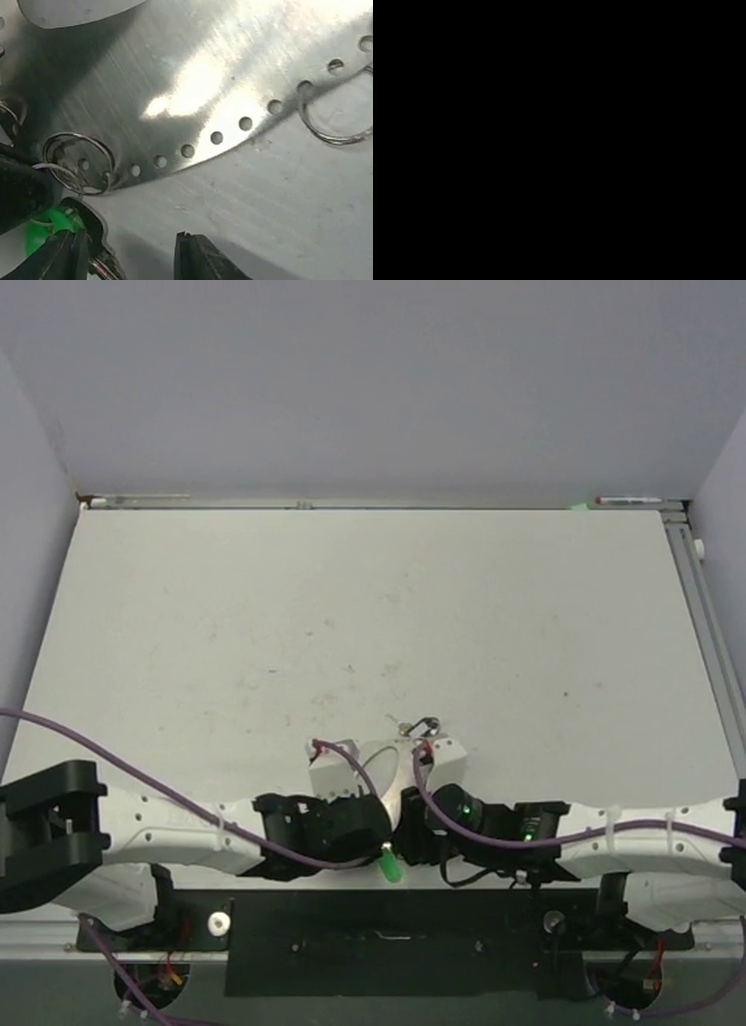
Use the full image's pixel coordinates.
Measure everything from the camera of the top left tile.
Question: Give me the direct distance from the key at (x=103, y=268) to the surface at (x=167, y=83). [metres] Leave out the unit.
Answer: 0.065

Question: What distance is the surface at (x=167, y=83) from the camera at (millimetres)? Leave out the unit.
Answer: 162

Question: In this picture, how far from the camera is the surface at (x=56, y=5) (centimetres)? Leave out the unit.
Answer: 17.4

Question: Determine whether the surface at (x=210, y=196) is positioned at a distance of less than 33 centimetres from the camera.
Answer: Yep.

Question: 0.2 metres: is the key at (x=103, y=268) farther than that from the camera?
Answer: Nope.

